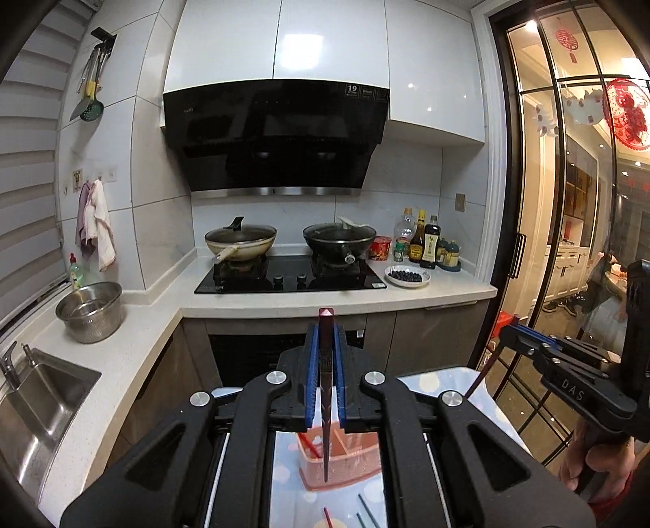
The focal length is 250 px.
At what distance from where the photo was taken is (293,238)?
1353mm

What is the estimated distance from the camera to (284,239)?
4.422 feet

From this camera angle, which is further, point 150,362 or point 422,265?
point 422,265

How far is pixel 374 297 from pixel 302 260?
474 mm

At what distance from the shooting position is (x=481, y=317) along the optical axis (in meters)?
1.009

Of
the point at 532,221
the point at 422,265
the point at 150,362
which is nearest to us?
the point at 150,362

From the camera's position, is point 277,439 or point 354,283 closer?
point 277,439

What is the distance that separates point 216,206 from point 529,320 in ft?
5.257

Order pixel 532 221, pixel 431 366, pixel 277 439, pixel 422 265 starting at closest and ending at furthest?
1. pixel 277 439
2. pixel 431 366
3. pixel 422 265
4. pixel 532 221

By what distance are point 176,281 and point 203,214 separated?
44.2 centimetres

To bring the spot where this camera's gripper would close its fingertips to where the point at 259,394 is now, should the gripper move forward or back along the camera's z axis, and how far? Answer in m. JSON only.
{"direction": "back", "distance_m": 0.064}

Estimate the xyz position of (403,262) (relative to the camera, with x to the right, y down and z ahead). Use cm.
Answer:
(41.9, -0.7, 129.4)

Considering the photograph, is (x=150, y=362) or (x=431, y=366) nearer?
(x=150, y=362)

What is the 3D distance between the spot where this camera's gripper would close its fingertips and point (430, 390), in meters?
0.555

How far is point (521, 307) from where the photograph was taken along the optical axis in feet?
6.135

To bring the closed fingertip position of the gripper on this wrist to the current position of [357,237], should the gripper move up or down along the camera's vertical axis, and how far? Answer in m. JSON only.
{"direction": "up", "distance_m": 0.139}

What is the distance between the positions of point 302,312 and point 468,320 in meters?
0.758

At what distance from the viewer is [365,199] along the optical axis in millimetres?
1340

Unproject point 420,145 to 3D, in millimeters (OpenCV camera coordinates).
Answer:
(558, -694, 1278)

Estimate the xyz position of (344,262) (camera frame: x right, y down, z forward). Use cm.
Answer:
(8.4, -0.2, 110.8)

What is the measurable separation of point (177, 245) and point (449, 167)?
1.526m

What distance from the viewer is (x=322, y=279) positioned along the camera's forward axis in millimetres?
1029

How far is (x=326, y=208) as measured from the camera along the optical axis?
52.27 inches

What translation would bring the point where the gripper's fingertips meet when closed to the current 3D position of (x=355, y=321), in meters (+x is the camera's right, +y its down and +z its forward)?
(0.110, 0.179, 0.766)

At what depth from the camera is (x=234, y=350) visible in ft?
2.848

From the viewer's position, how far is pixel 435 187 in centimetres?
137.6

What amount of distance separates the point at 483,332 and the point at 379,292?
0.665 metres
